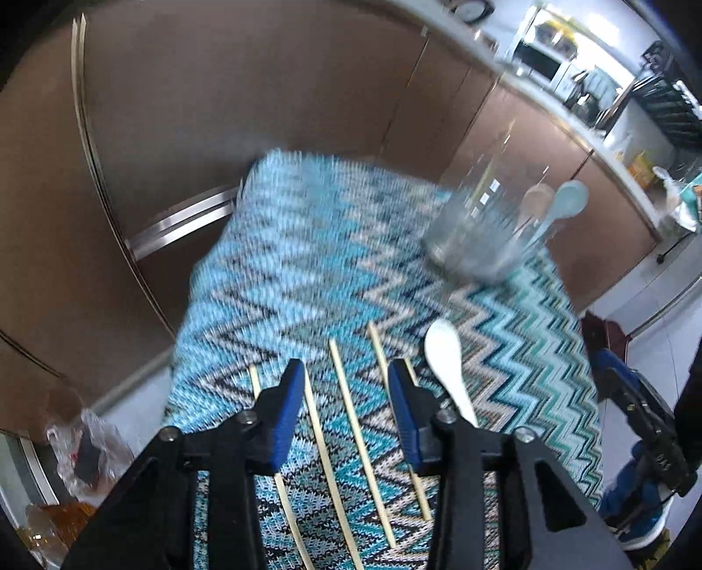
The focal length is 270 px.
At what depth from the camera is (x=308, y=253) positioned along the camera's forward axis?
11.04 inches

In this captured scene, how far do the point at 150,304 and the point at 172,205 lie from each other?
19.0 cm

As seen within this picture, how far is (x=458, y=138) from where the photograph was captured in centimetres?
86.7

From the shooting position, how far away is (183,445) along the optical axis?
0.207ft

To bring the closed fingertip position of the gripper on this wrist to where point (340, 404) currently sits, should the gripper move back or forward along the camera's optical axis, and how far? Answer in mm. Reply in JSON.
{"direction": "forward", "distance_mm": 75}

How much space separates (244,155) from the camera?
0.330 meters

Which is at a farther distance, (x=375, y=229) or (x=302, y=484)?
(x=375, y=229)

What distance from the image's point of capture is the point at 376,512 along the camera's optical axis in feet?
0.528

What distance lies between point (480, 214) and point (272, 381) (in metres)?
0.257

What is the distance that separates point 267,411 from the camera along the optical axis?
8.1 centimetres

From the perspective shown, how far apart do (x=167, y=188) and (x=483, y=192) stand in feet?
1.230

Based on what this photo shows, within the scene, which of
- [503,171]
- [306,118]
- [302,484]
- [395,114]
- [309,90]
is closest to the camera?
[302,484]

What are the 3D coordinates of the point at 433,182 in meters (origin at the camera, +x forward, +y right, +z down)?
(1.058, 0.373, -0.491)

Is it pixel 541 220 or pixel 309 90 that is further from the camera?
pixel 309 90

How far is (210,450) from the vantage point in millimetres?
65

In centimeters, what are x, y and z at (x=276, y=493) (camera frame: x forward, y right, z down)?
(15.3, -5.2, 14.5)

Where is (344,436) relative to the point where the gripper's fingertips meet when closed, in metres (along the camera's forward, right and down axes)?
(0.062, -0.003, 0.076)

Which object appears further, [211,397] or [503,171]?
[503,171]

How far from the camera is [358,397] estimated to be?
0.698 ft

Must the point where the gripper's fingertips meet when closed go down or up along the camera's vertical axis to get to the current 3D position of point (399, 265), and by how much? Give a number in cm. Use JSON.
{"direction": "up", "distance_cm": 6.9}

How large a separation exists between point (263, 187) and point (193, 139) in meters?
0.116

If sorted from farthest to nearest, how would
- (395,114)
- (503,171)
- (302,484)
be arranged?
(395,114)
(503,171)
(302,484)

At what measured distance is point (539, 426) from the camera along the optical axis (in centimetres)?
23.6

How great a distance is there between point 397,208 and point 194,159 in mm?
286

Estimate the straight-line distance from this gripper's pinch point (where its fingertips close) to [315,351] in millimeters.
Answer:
99

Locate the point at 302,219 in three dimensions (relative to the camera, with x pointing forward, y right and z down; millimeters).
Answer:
(304, -53, -89)

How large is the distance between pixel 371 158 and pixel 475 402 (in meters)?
0.567
